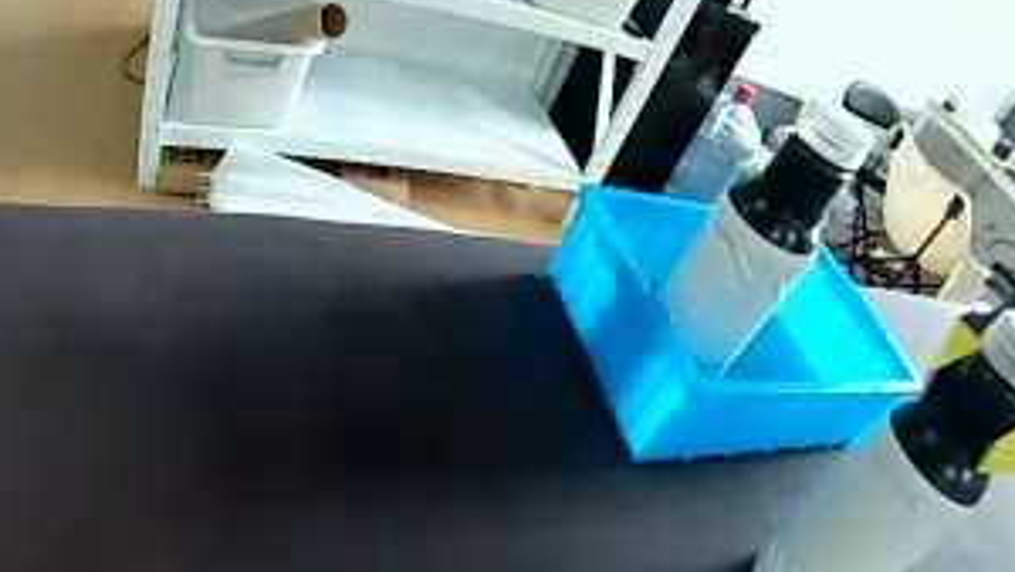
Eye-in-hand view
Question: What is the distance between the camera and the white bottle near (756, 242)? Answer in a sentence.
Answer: The white bottle near (756, 242) sits about 36.5 cm away.

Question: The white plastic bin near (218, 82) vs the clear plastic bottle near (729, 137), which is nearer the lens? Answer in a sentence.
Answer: Pretty sure it's the white plastic bin.

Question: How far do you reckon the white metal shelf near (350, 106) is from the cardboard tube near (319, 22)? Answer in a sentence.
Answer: The distance is about 35.7 cm.

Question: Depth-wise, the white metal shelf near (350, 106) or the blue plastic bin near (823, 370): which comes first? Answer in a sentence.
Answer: It's the blue plastic bin.

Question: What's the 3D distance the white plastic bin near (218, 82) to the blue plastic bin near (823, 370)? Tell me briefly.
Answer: Approximately 131.7 cm.

